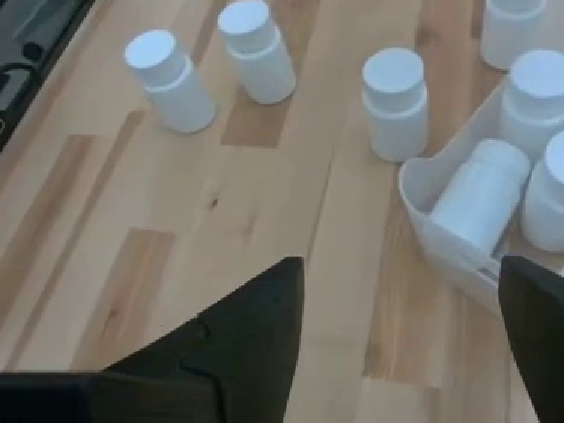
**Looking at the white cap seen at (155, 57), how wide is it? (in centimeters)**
A gripper closing on the white cap seen at (155, 57) needs an opening of about 3 cm.

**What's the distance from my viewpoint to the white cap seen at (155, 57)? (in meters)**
The distance from the camera to the white cap seen at (155, 57) is 0.32 m.

